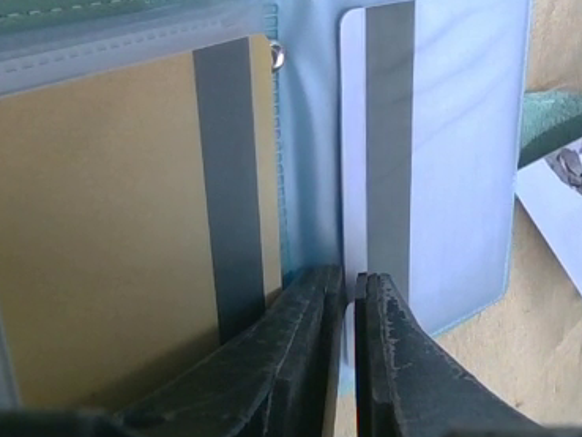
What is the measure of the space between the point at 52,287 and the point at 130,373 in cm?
2.1

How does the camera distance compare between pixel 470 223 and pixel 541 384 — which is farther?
pixel 541 384

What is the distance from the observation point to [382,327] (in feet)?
0.345

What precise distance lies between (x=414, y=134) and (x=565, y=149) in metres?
0.052

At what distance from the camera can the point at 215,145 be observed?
0.111 m

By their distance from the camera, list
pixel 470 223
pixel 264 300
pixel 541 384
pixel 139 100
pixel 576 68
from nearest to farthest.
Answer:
pixel 139 100, pixel 264 300, pixel 470 223, pixel 576 68, pixel 541 384

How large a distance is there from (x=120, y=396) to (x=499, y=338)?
5.46 inches

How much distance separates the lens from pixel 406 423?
0.070 m

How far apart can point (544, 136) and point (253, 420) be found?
14.9 cm

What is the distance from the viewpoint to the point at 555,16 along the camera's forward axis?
0.181 meters

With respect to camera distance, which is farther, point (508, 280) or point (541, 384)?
point (541, 384)

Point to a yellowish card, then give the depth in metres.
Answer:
(84, 216), 0.100 metres

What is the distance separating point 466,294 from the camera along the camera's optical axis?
18.1 centimetres

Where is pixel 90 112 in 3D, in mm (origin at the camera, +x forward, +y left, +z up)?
(95, 27, 14)

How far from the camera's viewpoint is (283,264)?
13.8 cm

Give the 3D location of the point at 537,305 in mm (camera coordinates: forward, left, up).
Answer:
(224, -83, -30)

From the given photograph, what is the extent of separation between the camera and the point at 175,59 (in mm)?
101

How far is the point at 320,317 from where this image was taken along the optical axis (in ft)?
0.412
